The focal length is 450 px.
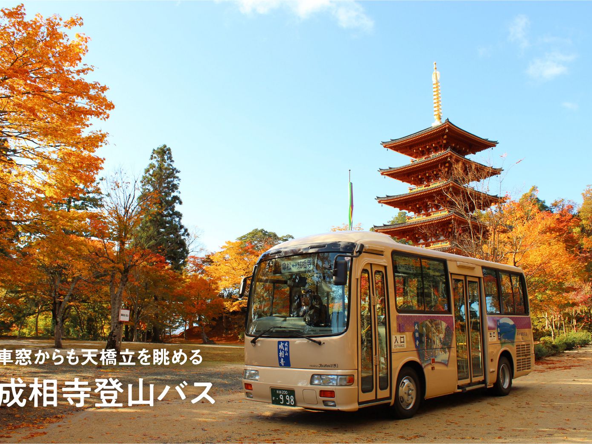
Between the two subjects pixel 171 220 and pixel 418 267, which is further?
pixel 171 220

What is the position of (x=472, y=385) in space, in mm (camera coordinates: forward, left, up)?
(9333, -3621, -3355)

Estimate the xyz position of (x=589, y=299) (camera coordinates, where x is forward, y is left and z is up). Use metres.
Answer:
(32.21, -20.76, -5.45)

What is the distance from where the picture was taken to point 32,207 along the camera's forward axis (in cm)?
943

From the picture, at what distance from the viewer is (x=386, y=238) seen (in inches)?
330

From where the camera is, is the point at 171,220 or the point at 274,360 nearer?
the point at 274,360

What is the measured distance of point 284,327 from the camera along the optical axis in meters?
7.19

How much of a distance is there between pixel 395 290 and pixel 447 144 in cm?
2574

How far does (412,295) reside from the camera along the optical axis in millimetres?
8068

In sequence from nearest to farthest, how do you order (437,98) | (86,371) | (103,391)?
1. (103,391)
2. (86,371)
3. (437,98)

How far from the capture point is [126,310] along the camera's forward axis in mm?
15614

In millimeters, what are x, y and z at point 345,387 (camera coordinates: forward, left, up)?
(6452, -705, -2362)

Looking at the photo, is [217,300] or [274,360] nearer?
[274,360]

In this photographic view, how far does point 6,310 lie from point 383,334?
1370 inches

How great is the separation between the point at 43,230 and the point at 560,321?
34756 millimetres

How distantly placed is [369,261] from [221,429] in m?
3.49

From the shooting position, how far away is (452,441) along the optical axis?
6174 mm

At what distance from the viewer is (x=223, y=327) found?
1930 inches

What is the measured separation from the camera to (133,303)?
31.2 m

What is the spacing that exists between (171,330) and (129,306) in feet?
28.6

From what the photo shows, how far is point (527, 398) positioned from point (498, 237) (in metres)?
12.0

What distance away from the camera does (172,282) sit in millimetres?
29374

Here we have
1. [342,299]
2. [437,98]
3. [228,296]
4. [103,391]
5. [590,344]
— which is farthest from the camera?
[228,296]
